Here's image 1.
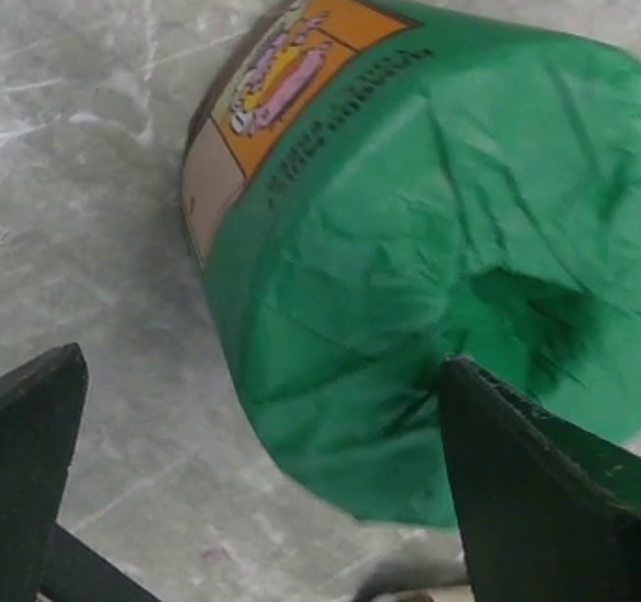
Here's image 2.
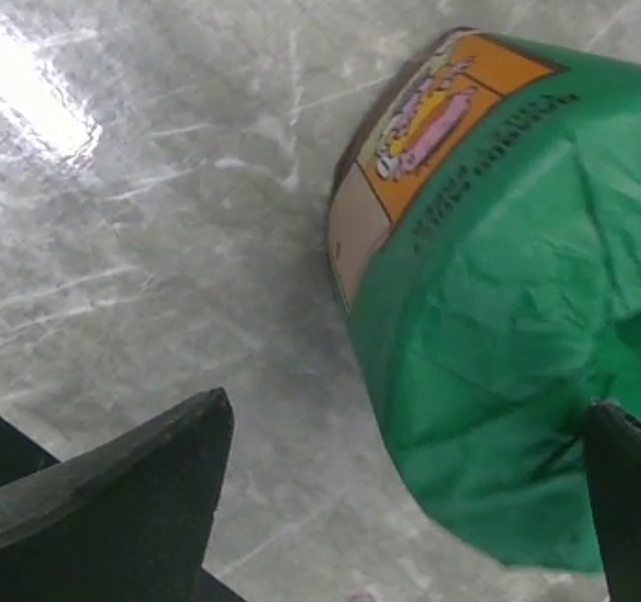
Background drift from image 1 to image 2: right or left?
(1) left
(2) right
2
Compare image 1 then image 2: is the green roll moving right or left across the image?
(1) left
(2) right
2
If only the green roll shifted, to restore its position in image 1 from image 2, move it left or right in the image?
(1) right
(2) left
2
